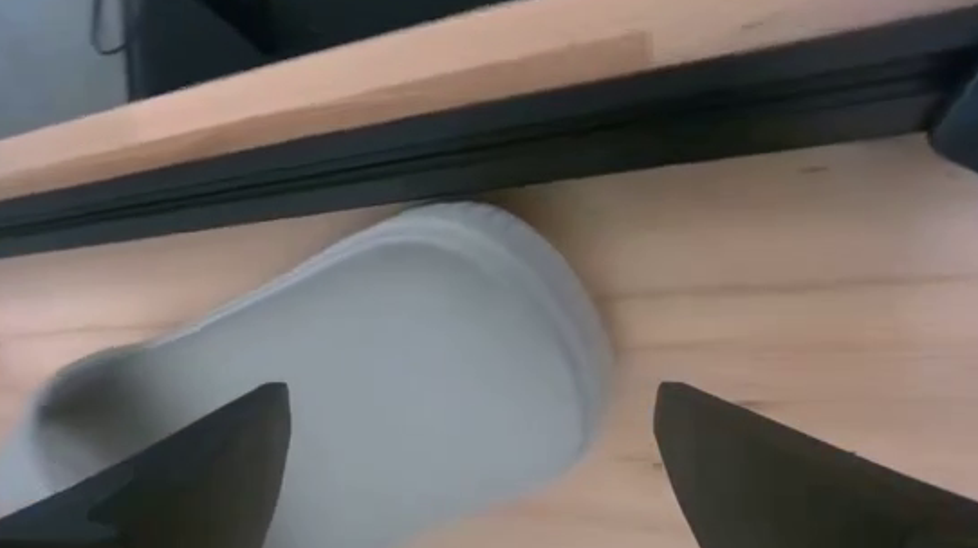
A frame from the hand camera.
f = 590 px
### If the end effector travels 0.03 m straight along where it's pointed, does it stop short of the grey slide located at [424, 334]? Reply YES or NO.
YES

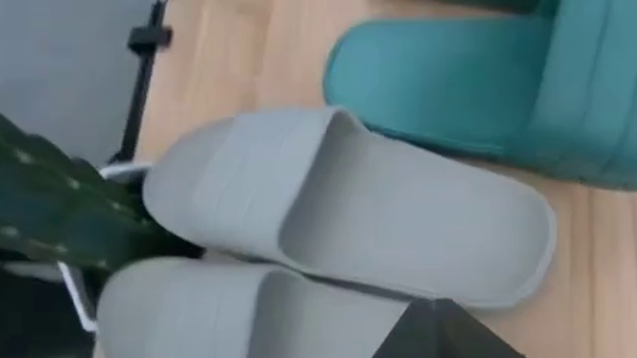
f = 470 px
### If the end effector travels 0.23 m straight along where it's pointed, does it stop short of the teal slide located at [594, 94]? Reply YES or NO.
NO

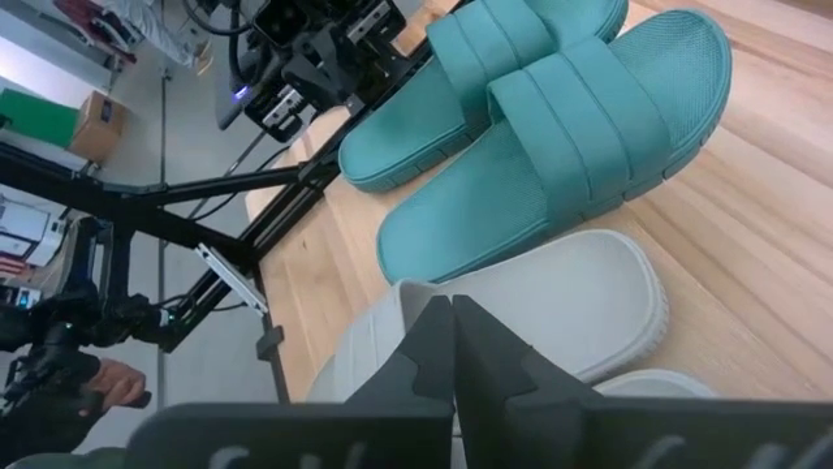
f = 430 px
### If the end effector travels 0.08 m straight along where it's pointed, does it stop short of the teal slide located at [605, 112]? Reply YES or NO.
YES

